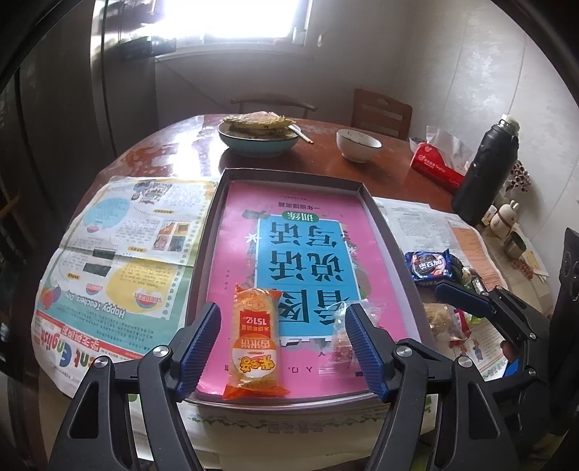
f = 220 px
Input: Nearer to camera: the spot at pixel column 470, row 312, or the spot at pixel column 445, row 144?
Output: The spot at pixel column 470, row 312.
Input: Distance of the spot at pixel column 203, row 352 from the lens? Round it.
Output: Approx. 9 cm.
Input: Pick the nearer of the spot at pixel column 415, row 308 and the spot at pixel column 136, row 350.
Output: The spot at pixel column 136, row 350.
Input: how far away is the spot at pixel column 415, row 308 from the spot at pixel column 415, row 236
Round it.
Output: Approx. 18 cm.
